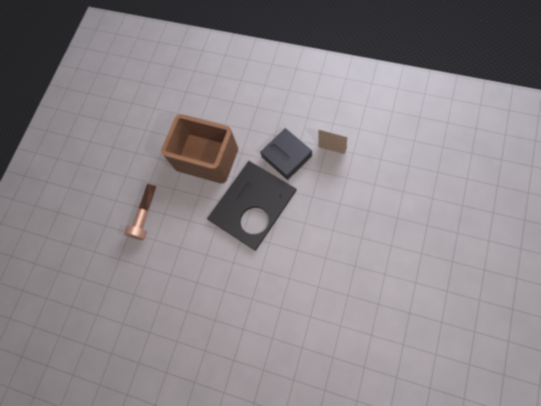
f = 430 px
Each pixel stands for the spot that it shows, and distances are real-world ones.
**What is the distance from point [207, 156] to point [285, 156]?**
6.0 inches

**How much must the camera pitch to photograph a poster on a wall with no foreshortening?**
71 deg

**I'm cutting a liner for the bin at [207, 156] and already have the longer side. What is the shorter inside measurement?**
2.7 inches

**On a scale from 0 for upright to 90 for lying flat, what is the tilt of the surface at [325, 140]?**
0 deg

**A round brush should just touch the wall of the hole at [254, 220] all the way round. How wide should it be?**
2.0 inches

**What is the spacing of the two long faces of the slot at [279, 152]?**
0.5 inches

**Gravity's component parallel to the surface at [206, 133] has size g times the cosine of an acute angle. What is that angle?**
0 deg

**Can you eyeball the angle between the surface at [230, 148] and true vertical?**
1 deg

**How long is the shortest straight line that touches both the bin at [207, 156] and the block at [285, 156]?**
1.9 inches

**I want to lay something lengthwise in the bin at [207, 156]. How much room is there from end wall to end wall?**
3.8 inches

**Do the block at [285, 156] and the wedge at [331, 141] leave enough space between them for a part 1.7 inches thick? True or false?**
false

